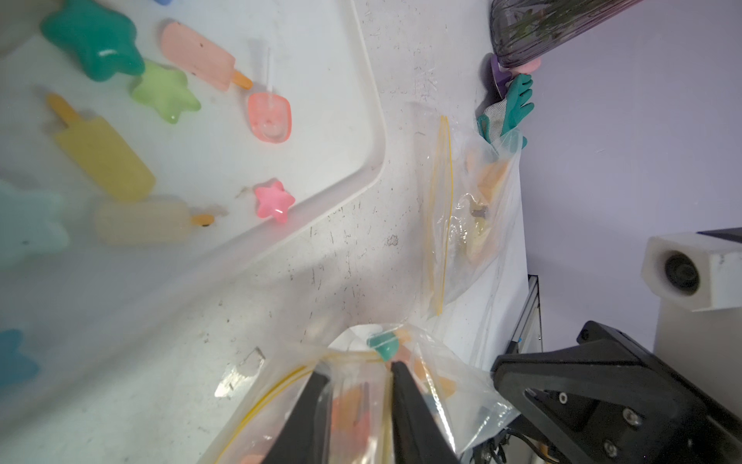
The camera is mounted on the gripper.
<question>In gripper terms, how much left/right and up/down until the tool tip points at the white tray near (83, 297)?</question>
<answer>97 millimeters left, 28 millimeters up</answer>
<question>In gripper terms, how much left/right and up/down until the tool tip points at the ziploc bag near (485, 161)?</question>
<answer>169 millimeters right, 2 millimeters up</answer>
<question>how far till the fingertips are even with the ziploc bag near (485, 161)</question>
<answer>303 millimeters</answer>
<question>How far should the end effector advance along its axis to be level with the white tray?</question>
<answer>7 millimeters</answer>
